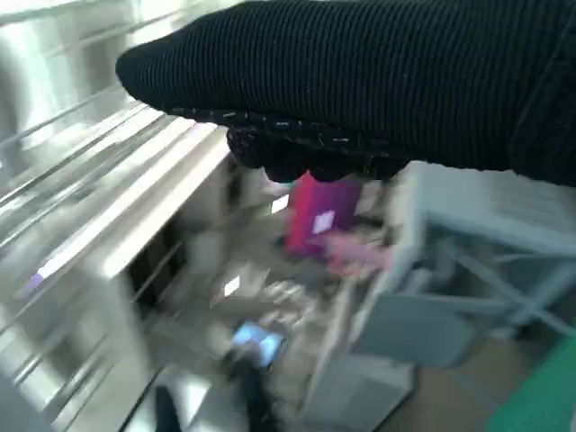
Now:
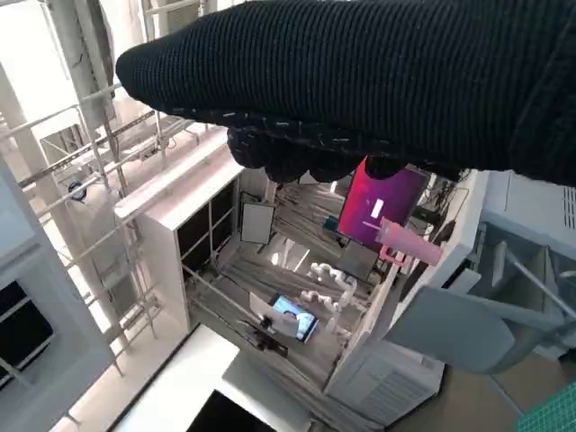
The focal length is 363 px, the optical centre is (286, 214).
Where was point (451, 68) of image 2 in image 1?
on the gripper
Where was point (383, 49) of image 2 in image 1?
on the gripper
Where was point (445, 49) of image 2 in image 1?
on the gripper
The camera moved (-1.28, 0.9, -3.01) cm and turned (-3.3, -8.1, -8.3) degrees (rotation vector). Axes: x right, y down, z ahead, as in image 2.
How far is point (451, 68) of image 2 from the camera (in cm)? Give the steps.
Same point in image 1: it moves with the camera, so can't triangulate
Depth by eye: about 6.0 cm
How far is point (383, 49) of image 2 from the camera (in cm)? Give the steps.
Same point in image 1: it moves with the camera, so can't triangulate
Depth by eye: about 6.4 cm
